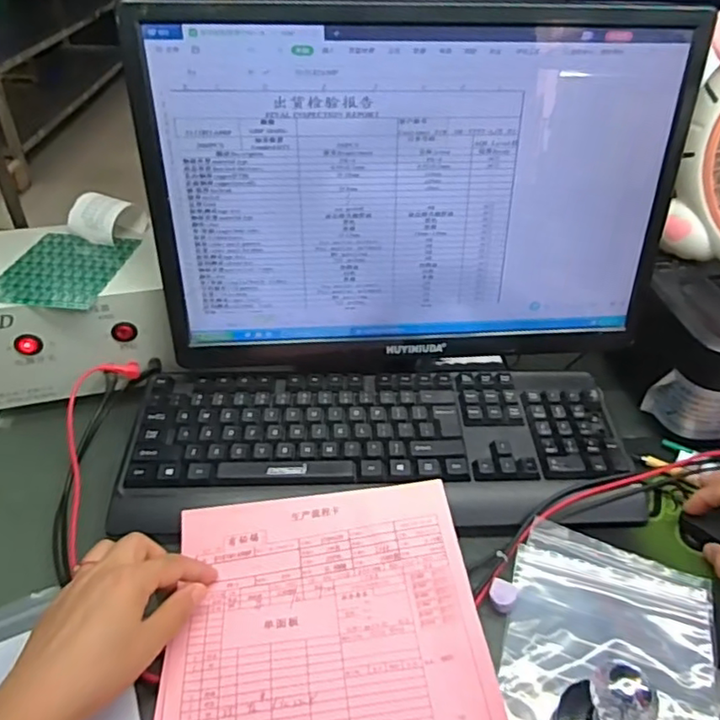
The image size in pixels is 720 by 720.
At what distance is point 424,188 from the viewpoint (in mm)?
478

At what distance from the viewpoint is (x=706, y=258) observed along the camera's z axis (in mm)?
566

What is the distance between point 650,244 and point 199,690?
498 mm

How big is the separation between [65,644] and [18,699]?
0.031 m

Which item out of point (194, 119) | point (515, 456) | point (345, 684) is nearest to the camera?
point (345, 684)

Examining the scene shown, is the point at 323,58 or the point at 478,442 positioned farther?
the point at 478,442

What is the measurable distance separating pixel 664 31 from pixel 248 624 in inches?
20.63

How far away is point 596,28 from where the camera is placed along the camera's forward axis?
1.381 feet

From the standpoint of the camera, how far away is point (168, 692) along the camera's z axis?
380 millimetres

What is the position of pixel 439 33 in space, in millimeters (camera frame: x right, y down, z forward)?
(59, -242, 422)

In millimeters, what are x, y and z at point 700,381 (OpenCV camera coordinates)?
(306, 19, 519)

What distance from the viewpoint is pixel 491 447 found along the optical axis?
516mm

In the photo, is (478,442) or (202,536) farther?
(478,442)

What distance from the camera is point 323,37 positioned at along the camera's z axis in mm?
416

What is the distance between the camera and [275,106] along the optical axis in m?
0.439

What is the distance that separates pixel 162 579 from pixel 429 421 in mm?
250

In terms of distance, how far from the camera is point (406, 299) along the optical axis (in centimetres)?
53.0

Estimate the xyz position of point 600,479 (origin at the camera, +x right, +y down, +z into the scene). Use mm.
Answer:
(205, 101, 498)

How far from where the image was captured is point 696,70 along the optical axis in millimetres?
439

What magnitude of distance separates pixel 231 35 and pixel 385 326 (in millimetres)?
266

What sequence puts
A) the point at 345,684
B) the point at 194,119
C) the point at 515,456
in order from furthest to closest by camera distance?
the point at 515,456 → the point at 194,119 → the point at 345,684

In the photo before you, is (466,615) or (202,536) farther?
(202,536)

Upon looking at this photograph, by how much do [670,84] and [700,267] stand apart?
0.208 m
